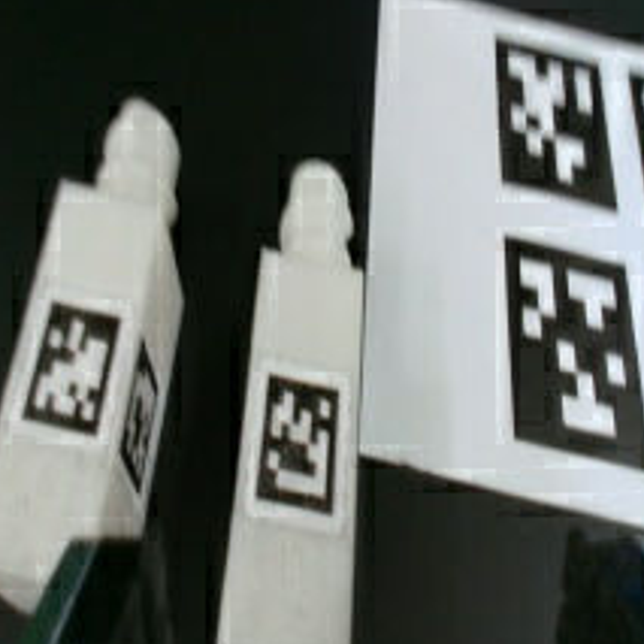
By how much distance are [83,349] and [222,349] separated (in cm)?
4.6

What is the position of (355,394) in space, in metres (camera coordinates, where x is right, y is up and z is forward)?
(0.009, -0.011, 0.131)

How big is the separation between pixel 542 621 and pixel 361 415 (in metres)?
0.066

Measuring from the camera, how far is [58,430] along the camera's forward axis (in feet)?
0.406

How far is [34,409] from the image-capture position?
12.5 centimetres

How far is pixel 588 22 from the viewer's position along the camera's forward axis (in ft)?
0.737

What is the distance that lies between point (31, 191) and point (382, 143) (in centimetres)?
13.5

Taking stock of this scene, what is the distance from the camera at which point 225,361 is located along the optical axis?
6.48 inches

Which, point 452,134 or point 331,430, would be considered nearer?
point 331,430

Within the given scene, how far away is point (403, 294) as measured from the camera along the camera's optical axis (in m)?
0.176

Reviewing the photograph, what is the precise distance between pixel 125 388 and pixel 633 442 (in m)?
0.165

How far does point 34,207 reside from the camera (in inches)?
7.05

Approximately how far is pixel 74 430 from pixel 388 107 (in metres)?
0.138

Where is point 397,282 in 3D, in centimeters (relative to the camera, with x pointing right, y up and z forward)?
(2.8, 0.8, 17.8)

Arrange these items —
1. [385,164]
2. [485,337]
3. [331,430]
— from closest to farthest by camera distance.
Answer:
[331,430] → [485,337] → [385,164]

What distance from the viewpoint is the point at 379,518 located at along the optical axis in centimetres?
15.2

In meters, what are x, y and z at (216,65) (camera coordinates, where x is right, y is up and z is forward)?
(-0.045, 0.062, 0.204)

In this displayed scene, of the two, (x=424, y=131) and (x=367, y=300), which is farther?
(x=424, y=131)

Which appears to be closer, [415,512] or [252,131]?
[415,512]

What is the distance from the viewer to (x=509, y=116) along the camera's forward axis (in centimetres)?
20.5

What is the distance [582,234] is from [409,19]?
91 millimetres

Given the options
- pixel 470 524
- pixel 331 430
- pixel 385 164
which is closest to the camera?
pixel 331 430

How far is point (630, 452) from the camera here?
0.163m
